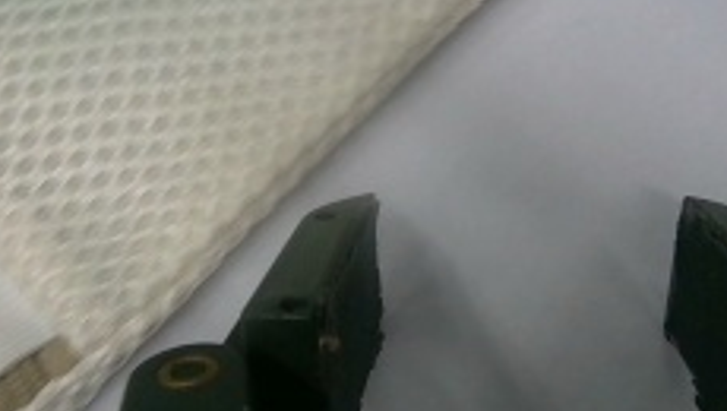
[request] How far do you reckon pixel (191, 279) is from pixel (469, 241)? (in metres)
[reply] About 0.047 m
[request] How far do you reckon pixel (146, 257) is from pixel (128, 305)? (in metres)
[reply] About 0.008 m
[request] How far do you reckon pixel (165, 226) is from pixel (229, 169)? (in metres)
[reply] About 0.014 m
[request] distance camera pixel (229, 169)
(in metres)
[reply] About 0.124 m
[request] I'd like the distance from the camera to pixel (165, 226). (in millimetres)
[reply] About 121 mm
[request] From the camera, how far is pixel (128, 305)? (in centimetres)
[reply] About 11.7 cm
